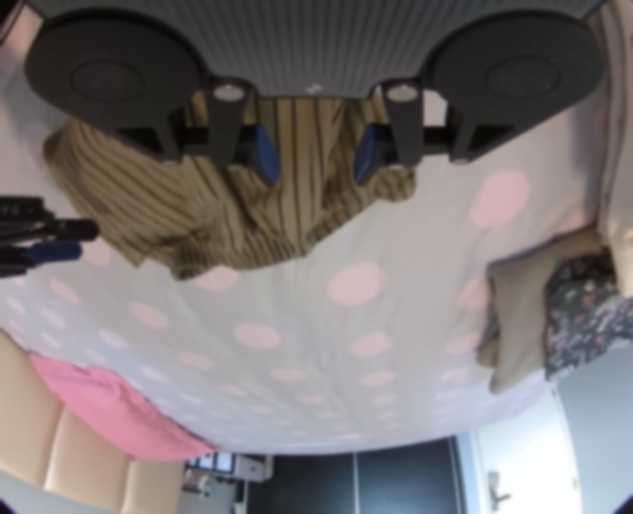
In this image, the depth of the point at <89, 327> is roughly 45.8 cm.
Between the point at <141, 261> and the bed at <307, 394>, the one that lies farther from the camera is the bed at <307, 394>.
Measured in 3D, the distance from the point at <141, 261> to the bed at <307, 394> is 47.1 cm.
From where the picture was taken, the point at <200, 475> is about 136.2 cm away.
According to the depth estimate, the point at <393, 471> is 164.2 cm from the camera.
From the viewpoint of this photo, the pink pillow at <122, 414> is 67.8 cm away.
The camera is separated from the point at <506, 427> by 153.6 cm.
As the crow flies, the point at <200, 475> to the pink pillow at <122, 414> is 114.4 cm.
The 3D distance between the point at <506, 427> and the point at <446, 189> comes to 228.5 cm.
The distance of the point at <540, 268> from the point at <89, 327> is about 75.5 cm.
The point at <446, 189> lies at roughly 25.3 cm from the camera.
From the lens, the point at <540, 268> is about 27.6 cm away.
